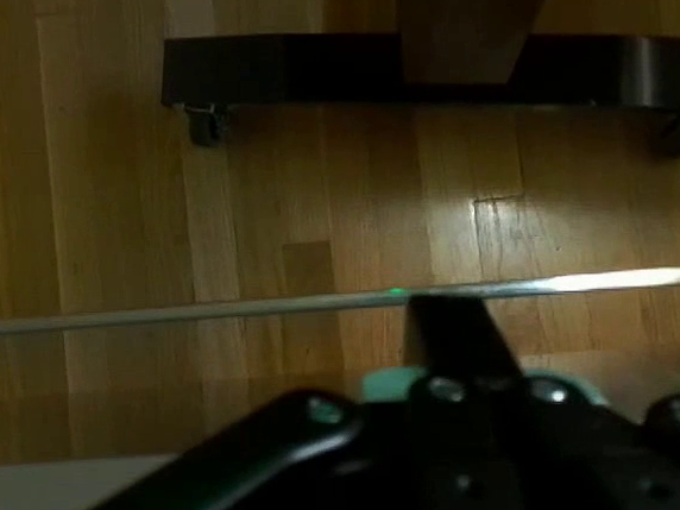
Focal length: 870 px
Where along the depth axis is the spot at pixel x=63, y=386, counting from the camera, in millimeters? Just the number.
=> 1059
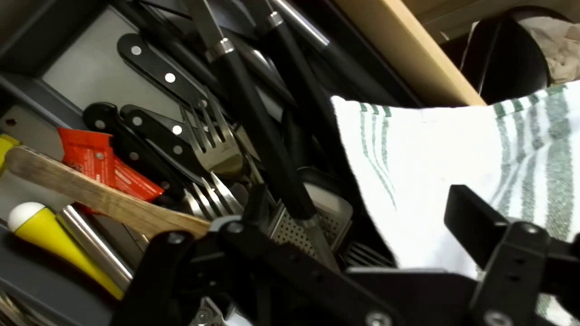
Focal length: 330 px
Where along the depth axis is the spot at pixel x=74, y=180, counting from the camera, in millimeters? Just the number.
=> 261
